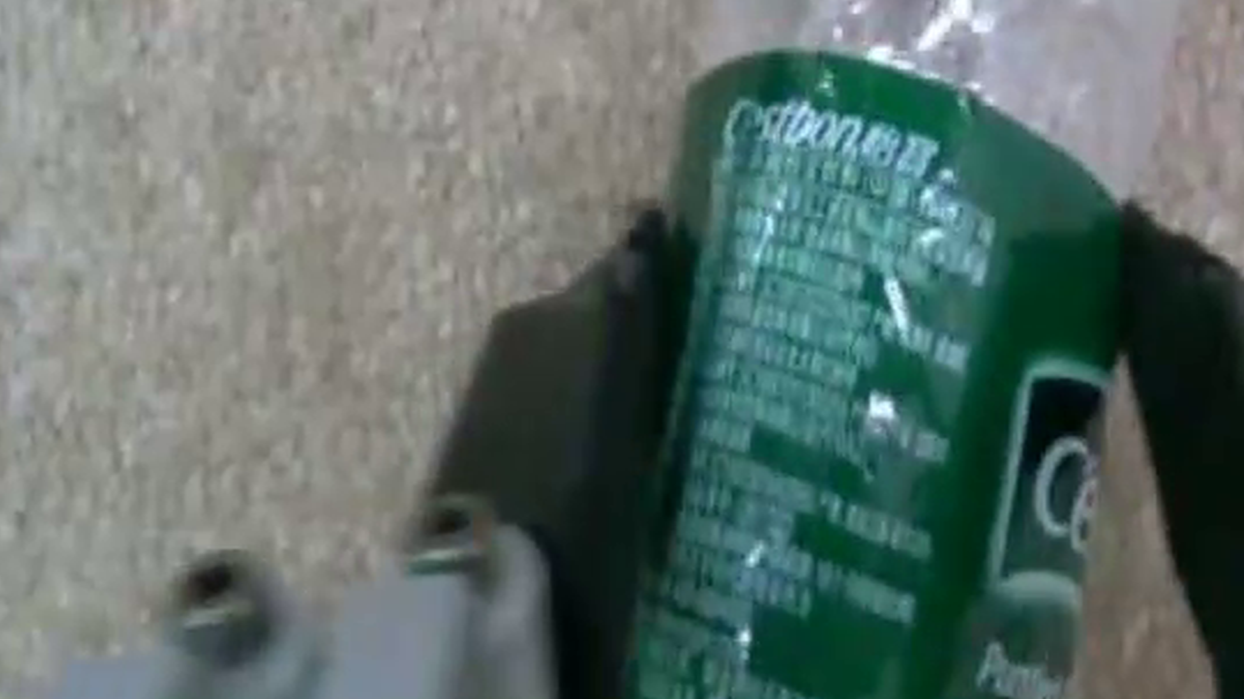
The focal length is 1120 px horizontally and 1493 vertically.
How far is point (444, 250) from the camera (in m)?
0.155
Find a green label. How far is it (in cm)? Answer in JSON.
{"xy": [859, 594], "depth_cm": 11.2}
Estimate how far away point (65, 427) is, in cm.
14.8
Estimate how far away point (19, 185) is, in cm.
15.2
